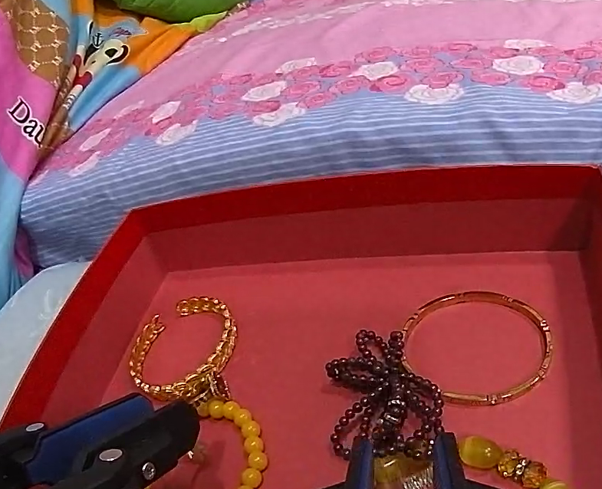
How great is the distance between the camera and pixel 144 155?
0.354 metres

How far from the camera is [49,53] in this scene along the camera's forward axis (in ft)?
1.613

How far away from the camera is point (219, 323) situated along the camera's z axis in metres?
0.232

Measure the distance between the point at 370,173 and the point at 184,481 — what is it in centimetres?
15.0

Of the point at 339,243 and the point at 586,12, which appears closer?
the point at 339,243

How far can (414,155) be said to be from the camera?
0.267 metres

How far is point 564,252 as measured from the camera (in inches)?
7.69

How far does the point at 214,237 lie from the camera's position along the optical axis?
0.254 m

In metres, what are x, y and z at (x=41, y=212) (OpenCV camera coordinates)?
(-0.245, -0.040, 0.399)

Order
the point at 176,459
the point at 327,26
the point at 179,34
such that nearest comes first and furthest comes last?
the point at 176,459 → the point at 327,26 → the point at 179,34

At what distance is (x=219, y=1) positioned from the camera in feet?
2.451

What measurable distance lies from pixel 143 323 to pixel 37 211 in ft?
0.763

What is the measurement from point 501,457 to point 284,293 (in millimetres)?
132

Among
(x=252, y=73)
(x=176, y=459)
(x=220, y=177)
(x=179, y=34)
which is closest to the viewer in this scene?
(x=176, y=459)

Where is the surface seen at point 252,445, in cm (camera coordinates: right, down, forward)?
(-2.0, 7.4, 16.7)

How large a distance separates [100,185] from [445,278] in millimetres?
284

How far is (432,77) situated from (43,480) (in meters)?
0.319

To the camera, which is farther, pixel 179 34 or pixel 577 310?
pixel 179 34

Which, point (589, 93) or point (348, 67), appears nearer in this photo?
point (589, 93)

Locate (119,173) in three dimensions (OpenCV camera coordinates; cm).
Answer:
(-14.4, -6.0, 35.5)

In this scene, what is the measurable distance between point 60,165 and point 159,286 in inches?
9.84

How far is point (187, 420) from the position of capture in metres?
0.149

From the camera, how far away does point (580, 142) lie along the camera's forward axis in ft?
0.750
